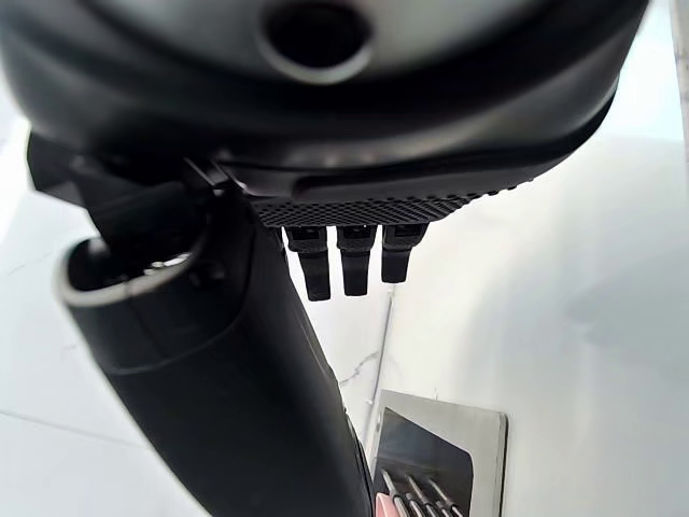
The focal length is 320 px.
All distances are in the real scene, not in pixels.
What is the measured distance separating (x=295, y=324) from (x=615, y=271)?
101mm

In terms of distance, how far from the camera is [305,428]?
0.068m

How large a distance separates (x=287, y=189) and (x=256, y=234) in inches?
0.44

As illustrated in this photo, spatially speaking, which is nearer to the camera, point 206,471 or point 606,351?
point 206,471

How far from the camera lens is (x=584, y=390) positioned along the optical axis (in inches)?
4.19

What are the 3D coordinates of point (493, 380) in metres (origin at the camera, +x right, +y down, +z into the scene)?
(0.077, 0.057, 0.166)

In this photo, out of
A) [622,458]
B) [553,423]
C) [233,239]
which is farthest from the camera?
[553,423]

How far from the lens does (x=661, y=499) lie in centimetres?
7.1

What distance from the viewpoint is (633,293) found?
9.2 centimetres

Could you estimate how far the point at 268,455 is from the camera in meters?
0.064

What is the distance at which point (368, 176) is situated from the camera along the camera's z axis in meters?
0.063

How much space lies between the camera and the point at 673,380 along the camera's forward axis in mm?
74

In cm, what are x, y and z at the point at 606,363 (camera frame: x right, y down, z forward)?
(8.0, 2.8, 9.9)

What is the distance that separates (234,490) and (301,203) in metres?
0.062

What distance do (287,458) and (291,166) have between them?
0.189ft

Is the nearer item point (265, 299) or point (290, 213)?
point (265, 299)

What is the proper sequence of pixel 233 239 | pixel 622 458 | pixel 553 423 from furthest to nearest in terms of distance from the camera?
1. pixel 553 423
2. pixel 622 458
3. pixel 233 239

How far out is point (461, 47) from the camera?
1.70 inches

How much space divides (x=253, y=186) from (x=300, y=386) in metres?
0.041

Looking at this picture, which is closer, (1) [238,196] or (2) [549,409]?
(1) [238,196]

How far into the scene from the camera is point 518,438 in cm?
13.4

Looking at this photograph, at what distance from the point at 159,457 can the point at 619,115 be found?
164 mm

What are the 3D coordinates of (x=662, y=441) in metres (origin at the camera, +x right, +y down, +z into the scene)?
(0.074, 0.040, 0.075)
